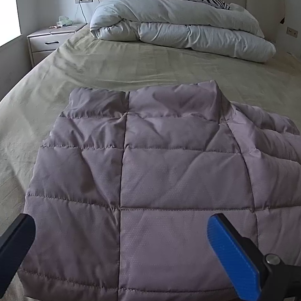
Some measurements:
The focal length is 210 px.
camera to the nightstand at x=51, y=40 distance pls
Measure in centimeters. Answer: The camera is 144cm from the nightstand at x=51, y=40.
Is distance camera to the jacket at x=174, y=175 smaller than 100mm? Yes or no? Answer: no
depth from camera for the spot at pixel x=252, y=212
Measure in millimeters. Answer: That's 198mm.
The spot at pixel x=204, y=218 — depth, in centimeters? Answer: It's roughly 20cm from the lens.
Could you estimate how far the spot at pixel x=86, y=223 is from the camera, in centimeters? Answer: That's 19cm.
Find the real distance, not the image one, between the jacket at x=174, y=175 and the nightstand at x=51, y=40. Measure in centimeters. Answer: About 176cm.
